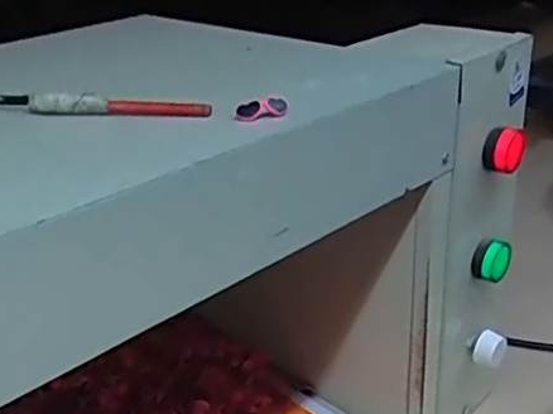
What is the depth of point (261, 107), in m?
0.311
